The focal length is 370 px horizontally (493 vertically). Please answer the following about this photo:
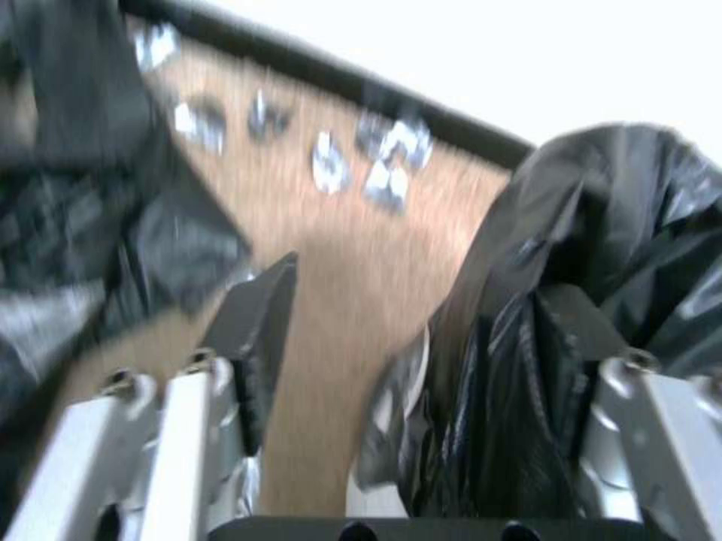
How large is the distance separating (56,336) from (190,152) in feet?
0.713

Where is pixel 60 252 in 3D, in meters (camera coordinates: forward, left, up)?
(0.302, 0.251, 0.013)

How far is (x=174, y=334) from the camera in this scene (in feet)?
1.200

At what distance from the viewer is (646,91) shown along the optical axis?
456mm

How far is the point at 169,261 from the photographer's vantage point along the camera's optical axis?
36.8 cm

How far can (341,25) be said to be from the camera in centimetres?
45.8

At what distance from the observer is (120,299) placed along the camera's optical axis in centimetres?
34.9

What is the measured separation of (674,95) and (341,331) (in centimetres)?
46.7

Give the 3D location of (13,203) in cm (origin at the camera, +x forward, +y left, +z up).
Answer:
(30.7, 29.5, 4.5)

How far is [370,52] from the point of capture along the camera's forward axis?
1.572ft

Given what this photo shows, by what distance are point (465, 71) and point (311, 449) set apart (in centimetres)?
39.4

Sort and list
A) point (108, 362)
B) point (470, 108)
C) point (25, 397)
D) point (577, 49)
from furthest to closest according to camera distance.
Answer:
1. point (470, 108)
2. point (577, 49)
3. point (108, 362)
4. point (25, 397)

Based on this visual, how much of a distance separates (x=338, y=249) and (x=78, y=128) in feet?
0.908

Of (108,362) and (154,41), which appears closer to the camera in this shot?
(108,362)

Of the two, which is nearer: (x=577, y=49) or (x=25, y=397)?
(x=25, y=397)

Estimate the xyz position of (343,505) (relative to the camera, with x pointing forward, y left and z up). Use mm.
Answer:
(363, 19, -171)

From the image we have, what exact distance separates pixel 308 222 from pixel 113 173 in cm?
20.4

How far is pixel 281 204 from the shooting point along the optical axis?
45.2 centimetres

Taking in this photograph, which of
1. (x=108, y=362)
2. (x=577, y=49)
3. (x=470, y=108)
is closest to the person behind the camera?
(x=108, y=362)

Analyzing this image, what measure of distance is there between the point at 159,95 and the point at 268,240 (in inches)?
7.55

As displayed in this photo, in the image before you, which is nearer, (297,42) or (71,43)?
(71,43)

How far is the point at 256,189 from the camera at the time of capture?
44.7 centimetres

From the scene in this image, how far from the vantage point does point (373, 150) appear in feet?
1.687
